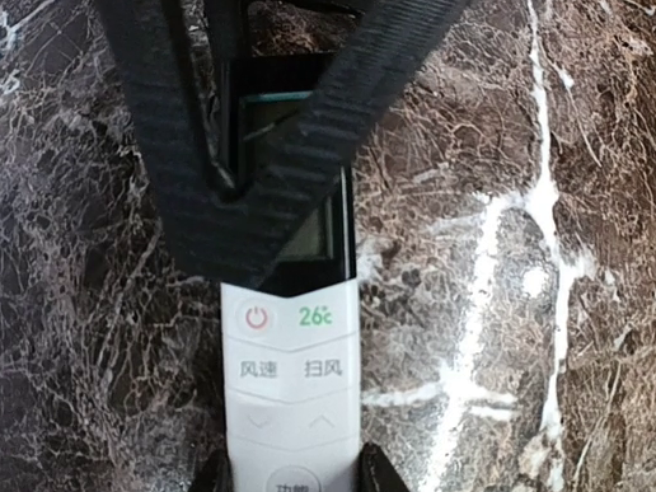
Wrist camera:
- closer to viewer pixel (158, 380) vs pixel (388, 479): pixel (388, 479)
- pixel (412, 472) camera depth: 117 mm
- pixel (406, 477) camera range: 116 mm
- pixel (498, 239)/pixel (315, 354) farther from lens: pixel (498, 239)
